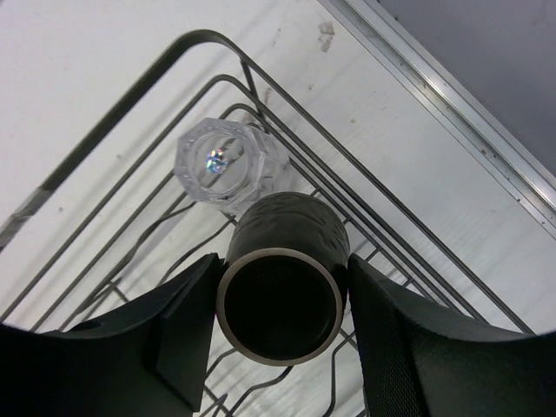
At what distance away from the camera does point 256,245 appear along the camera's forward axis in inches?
4.97

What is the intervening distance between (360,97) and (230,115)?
0.341ft

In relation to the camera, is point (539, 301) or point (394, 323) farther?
point (539, 301)

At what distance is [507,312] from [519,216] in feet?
0.23

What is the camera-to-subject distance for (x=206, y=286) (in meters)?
0.12

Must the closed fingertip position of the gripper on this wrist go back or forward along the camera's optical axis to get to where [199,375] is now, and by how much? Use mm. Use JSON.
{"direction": "back", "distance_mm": 39}

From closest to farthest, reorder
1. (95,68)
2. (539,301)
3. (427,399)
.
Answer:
(427,399) → (539,301) → (95,68)

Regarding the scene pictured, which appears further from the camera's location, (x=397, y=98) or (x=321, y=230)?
(x=397, y=98)

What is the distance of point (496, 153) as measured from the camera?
10.30 inches

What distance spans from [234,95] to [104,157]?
0.421ft

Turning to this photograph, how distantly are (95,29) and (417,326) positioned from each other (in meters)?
0.35

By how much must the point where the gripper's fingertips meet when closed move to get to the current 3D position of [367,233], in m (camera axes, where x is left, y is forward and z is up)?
(-0.064, 0.110, 0.003)

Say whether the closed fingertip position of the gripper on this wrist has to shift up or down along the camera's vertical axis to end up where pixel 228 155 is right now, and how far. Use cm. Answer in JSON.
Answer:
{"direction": "up", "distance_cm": 4.9}

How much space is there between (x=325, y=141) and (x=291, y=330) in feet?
0.56

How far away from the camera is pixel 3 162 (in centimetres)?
31.6

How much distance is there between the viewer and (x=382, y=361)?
0.305ft

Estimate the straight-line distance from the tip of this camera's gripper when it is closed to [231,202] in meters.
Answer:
0.05

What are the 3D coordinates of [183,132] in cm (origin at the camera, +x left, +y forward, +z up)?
(8.4, 28.4, 6.8)

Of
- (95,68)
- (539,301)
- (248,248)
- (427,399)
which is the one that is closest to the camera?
(427,399)

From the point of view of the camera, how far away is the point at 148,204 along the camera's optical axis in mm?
289

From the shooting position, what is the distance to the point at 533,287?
24.3cm

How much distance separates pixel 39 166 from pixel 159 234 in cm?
13.5

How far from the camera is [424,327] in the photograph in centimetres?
6.7

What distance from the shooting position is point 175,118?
0.28 meters

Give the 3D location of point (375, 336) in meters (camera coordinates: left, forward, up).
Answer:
(-0.027, 0.100, -0.036)

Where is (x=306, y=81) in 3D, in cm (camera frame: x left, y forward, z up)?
(-1.7, 26.8, 10.4)
